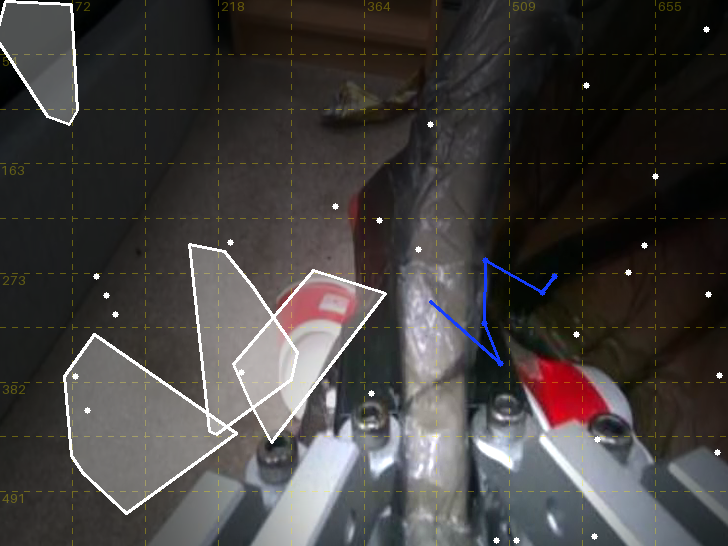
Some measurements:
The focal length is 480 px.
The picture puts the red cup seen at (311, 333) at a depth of 47cm.
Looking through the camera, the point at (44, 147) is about 48cm away.
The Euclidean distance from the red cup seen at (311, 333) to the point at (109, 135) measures 33cm.
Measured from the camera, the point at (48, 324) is 53cm away.
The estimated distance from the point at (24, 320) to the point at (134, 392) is 12cm.
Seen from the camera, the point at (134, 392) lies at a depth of 52cm.
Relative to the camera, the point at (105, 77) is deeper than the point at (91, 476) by 10cm.
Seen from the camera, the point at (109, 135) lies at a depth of 58cm.
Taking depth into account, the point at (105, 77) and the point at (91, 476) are 34cm apart.
